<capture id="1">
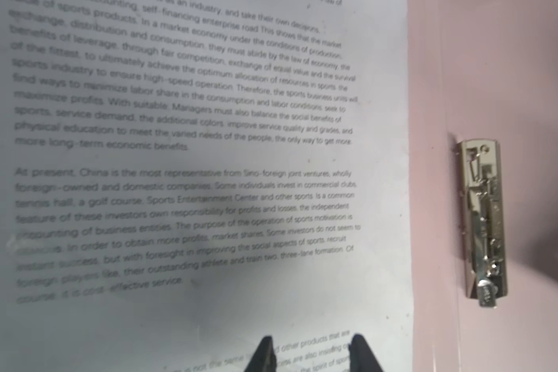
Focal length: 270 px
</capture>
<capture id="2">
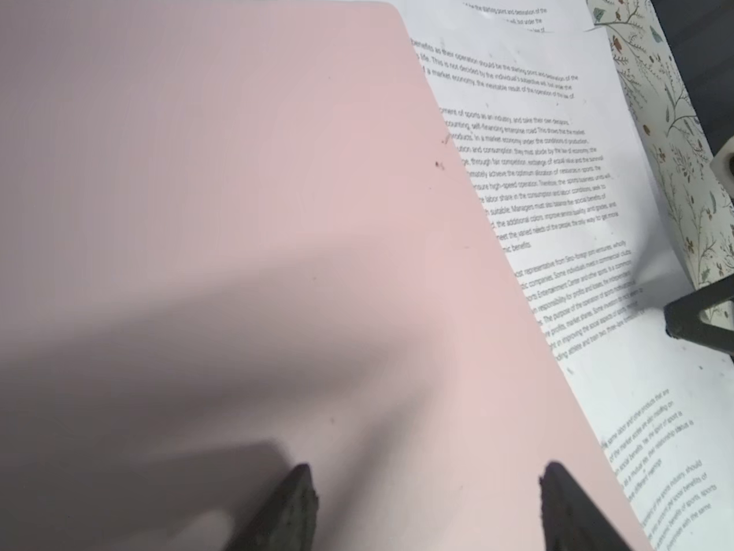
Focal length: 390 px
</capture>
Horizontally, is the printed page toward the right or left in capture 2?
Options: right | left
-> right
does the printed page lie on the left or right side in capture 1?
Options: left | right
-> left
